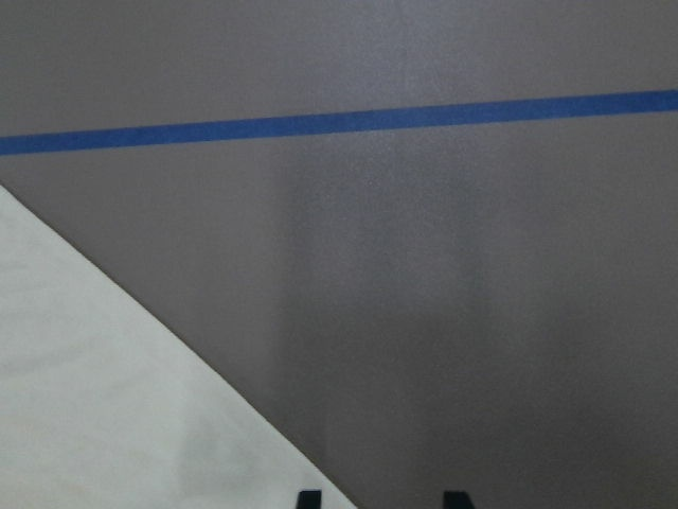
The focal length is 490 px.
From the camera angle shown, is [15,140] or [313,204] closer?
[313,204]

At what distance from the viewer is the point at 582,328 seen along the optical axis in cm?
18.3

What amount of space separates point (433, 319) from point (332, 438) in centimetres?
5.9

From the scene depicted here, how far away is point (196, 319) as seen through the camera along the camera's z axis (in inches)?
7.90

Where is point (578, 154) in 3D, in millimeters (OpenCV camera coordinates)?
(99, -41, 202)

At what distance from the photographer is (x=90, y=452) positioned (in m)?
0.186

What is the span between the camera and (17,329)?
8.14 inches

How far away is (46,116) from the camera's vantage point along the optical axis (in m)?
0.239

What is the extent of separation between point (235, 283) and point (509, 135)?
0.131 m

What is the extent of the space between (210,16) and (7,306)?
0.166 metres

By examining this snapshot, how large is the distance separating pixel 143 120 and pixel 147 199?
4.2 centimetres

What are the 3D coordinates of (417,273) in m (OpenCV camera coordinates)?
(0.031, 0.008, 0.196)

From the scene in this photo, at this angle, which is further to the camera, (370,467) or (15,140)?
(15,140)

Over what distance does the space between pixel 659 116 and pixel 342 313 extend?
0.155 metres

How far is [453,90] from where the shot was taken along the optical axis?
0.218 meters

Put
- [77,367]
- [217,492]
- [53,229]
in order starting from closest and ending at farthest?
[217,492], [77,367], [53,229]

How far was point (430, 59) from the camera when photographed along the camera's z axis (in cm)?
22.4

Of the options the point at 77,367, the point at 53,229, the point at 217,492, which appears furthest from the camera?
the point at 53,229

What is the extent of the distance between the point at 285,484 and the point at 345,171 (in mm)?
126

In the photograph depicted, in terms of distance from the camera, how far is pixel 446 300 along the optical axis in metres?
0.191

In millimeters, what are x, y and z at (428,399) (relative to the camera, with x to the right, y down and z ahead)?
(33, 54, 181)

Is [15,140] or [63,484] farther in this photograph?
[15,140]

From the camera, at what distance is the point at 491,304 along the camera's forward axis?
0.189 metres
